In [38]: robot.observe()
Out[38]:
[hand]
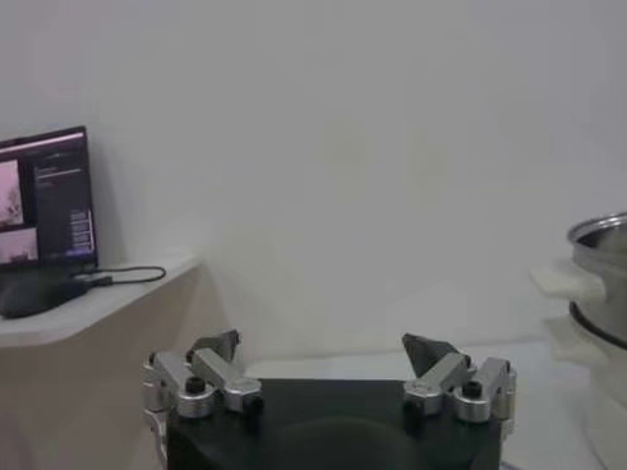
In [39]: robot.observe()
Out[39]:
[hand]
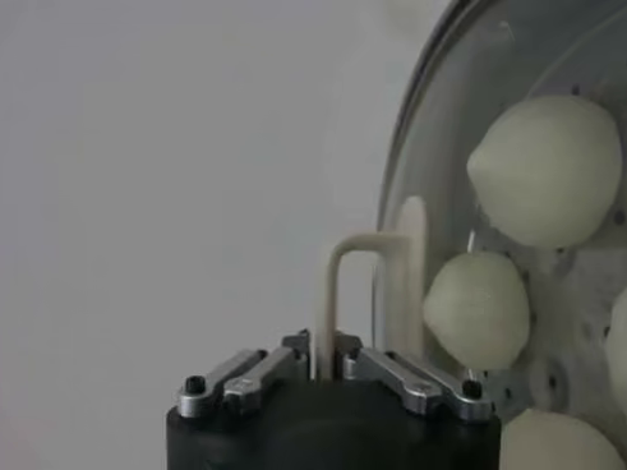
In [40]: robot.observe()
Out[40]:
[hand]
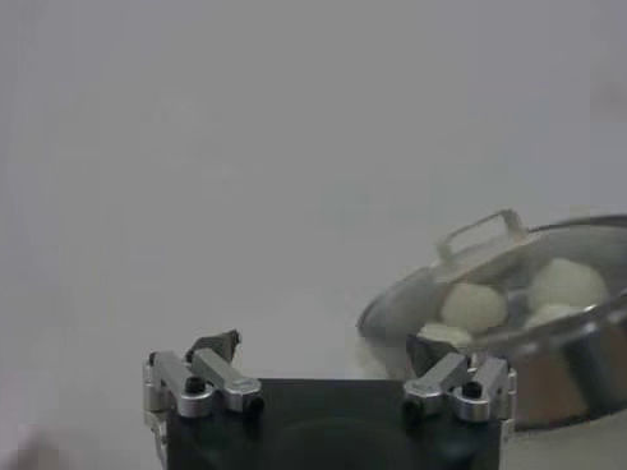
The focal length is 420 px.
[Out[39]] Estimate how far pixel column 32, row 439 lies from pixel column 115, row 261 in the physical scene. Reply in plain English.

Around 22.0 cm.

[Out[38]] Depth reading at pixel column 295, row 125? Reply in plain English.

Estimated at 69.3 cm.

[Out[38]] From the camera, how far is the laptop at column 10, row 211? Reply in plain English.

It's roughly 78.3 cm from the lens.

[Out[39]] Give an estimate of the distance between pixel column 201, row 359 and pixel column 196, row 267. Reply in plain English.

Around 10.5 cm.

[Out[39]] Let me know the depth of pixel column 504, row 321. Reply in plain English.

25.9 cm.

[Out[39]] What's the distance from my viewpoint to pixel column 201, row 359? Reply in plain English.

The depth is 47.4 cm.

